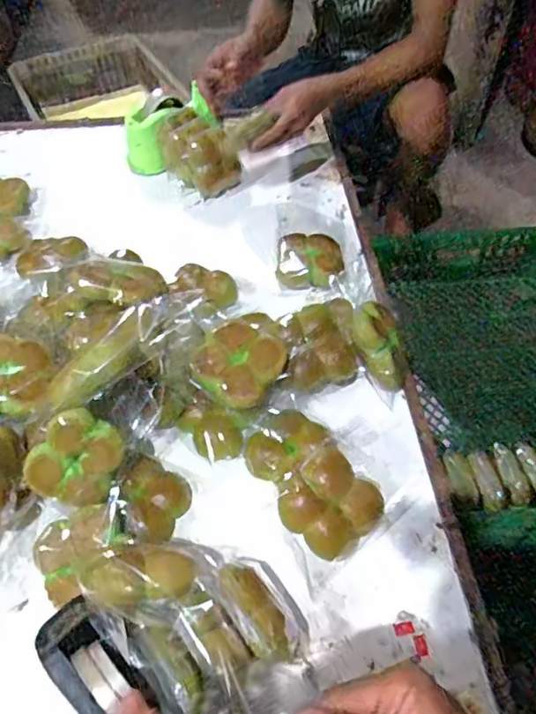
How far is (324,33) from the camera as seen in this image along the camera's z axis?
1207 mm

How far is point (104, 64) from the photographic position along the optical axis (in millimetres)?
1754

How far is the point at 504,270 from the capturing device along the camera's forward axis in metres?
1.056

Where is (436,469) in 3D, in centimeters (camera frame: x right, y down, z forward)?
(26.6, 17.7, 88.6)

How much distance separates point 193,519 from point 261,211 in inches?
22.74

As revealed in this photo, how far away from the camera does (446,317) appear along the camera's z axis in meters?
1.134

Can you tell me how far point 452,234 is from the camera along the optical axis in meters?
1.112

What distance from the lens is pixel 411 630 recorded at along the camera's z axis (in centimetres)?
59.1

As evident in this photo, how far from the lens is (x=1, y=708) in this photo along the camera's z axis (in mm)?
567

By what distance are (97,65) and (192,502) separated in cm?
158.4

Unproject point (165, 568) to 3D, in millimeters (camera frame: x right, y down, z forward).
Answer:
(-96, 197, 523)

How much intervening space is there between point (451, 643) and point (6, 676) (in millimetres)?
462

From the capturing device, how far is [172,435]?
735mm

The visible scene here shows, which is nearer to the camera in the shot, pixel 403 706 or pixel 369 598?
pixel 403 706

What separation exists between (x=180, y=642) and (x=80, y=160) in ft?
3.157

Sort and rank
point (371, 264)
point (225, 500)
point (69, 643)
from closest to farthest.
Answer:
point (69, 643), point (225, 500), point (371, 264)

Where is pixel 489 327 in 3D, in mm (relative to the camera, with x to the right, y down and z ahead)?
(434, -58, 1100)

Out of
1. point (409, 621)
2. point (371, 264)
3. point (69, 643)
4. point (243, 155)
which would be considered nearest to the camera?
point (69, 643)

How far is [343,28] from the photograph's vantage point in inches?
45.73

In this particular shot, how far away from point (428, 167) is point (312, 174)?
0.232 metres

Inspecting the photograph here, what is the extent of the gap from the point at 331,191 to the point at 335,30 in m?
0.405

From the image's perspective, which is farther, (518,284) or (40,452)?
(518,284)

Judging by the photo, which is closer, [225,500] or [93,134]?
[225,500]
